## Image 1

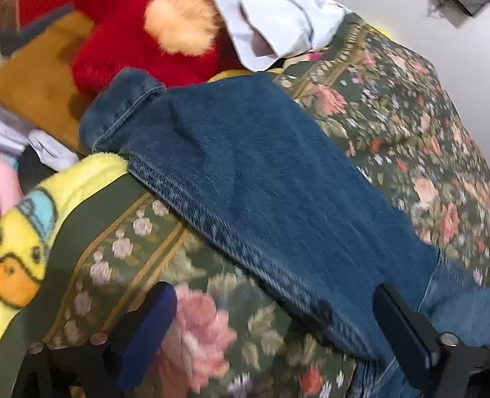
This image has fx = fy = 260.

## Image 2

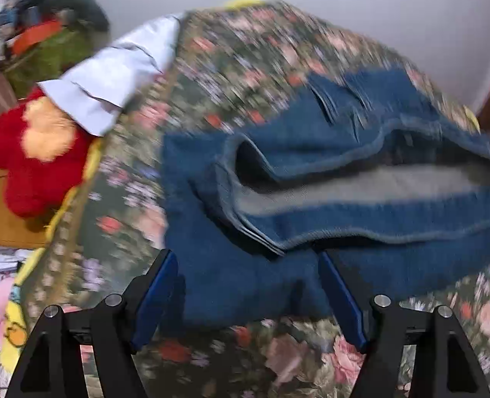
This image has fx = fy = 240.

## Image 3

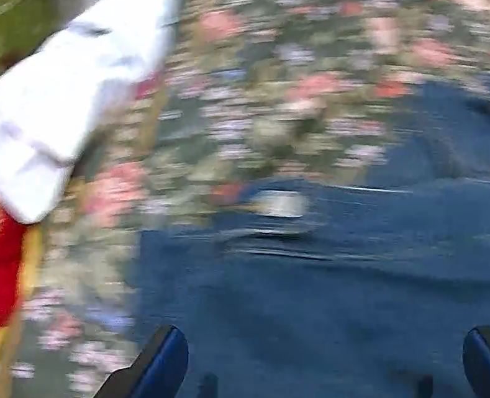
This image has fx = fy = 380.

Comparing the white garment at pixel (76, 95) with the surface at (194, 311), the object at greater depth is the white garment at pixel (76, 95).
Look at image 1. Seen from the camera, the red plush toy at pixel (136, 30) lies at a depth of 212 mm.
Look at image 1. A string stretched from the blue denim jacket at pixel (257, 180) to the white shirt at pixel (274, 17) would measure 333 mm.
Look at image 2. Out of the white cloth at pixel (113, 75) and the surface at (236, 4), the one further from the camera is the surface at (236, 4).
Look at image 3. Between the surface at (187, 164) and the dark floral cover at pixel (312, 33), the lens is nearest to the surface at (187, 164).
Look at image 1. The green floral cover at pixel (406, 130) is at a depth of 328 mm.
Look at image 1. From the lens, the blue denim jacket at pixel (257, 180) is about 154 mm away.
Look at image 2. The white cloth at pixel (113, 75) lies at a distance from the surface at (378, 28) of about 1520 mm.
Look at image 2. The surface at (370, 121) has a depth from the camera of 275 mm.
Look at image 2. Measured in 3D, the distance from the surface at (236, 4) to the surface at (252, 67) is 1015 mm.
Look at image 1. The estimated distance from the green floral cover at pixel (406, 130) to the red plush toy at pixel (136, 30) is 390 mm.
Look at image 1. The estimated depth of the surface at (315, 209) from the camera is 165 mm.
